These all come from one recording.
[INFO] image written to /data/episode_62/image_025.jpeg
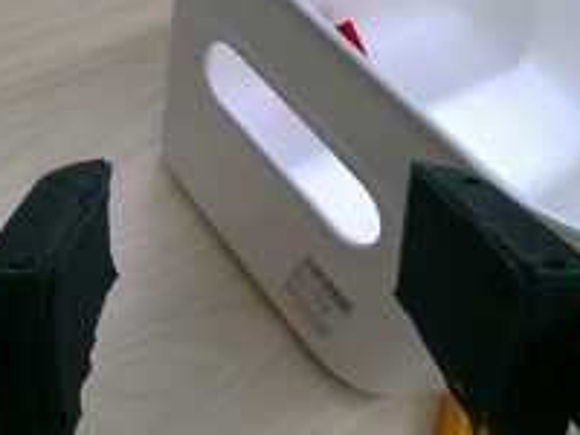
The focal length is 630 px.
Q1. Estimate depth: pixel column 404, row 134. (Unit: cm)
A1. 16.0 cm

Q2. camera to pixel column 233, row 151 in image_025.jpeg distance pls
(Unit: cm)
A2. 23.2 cm

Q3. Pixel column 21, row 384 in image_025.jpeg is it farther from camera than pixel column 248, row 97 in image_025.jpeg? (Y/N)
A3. N

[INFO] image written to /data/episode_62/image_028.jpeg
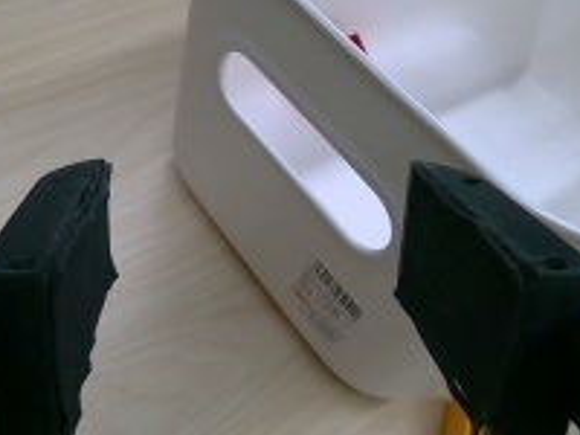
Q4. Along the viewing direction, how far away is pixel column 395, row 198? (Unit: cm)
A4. 18.1 cm

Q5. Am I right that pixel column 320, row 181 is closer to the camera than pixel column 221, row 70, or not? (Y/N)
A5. N

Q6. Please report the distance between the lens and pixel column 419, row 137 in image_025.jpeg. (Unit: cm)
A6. 15.6 cm

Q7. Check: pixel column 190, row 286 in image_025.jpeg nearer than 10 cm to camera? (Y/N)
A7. N

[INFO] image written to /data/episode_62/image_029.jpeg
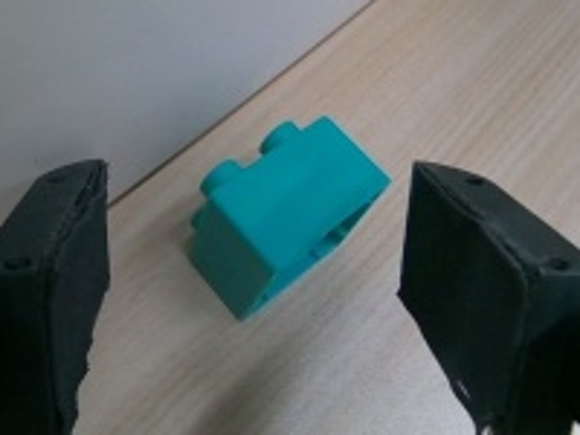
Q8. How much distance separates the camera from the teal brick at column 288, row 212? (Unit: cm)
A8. 11.7 cm

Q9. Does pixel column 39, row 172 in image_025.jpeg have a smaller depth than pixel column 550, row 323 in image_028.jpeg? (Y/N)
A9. N

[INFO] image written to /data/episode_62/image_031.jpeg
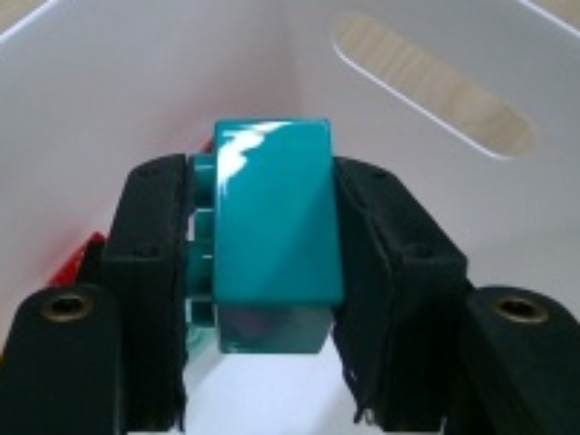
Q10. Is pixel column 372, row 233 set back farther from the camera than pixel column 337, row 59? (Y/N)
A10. N

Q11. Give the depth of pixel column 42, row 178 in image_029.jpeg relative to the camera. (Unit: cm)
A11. 8.9 cm

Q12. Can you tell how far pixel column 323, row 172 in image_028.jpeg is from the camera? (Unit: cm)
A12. 33.2 cm

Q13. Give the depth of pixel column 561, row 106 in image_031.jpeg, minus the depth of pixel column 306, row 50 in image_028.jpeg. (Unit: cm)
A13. 3.2 cm

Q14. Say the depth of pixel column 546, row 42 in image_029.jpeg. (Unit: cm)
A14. 20.1 cm

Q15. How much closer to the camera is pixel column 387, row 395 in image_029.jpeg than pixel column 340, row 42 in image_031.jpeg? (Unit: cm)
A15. 23.5 cm

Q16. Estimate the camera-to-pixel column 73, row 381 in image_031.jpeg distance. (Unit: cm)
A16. 5.7 cm

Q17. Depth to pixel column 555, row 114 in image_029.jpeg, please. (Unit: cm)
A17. 18.8 cm

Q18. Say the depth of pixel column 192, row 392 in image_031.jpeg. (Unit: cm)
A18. 26.9 cm

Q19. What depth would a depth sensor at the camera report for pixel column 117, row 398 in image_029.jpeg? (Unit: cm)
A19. 12.4 cm

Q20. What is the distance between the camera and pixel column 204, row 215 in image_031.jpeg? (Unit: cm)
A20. 9.1 cm

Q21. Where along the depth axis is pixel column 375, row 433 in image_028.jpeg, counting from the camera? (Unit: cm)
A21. 26.9 cm

